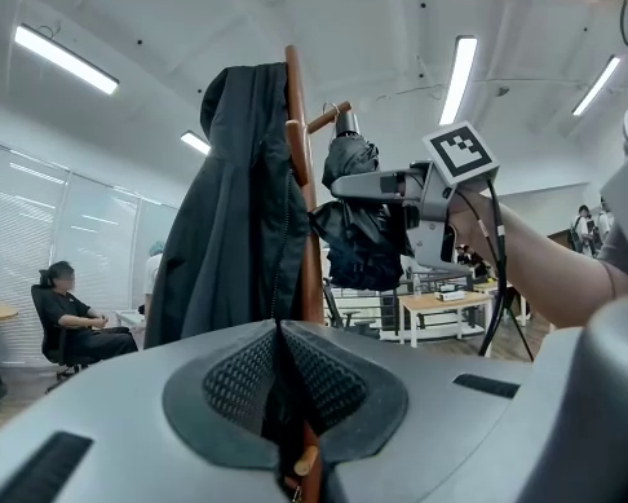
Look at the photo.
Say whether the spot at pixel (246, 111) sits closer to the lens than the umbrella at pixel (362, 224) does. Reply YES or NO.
NO
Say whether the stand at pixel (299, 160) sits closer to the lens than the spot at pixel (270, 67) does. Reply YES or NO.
YES
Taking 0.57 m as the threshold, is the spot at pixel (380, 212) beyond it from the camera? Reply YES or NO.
NO
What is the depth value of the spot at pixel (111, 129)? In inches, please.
63.5 in
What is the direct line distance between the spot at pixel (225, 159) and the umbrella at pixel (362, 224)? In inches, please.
8.3 in
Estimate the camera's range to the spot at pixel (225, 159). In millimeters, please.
243 mm
